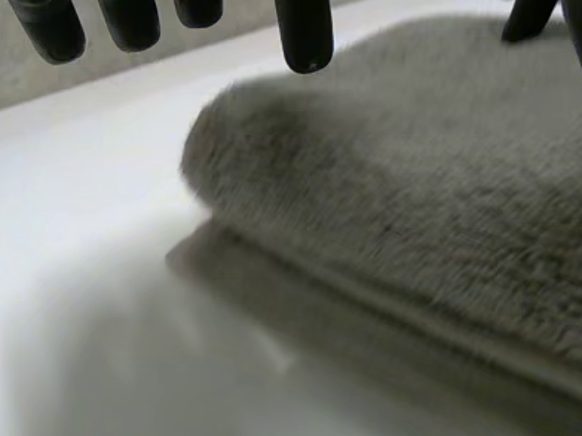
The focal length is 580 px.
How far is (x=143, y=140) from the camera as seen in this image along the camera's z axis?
397mm

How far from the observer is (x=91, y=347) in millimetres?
195

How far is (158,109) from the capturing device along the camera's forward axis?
0.466m

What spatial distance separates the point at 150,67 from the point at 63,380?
51.9cm

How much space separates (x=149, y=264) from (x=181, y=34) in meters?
0.495

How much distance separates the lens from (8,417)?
0.173 m

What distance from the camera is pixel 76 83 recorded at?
63.3 cm

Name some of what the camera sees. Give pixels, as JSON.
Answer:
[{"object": "towel", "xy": [426, 192]}]

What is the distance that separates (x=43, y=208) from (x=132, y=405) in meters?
0.188

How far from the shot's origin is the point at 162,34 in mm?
661

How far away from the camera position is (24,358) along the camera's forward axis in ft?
0.650

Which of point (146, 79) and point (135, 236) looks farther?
point (146, 79)

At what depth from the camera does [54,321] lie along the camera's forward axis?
215 mm

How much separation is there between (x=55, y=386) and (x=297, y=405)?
0.079 meters

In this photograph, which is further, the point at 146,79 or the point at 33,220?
the point at 146,79

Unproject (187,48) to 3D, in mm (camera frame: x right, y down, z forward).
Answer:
(-120, -199, 681)

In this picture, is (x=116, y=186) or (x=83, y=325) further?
(x=116, y=186)

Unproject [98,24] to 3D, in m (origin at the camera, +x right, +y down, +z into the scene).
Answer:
(-0.205, -0.208, 0.625)
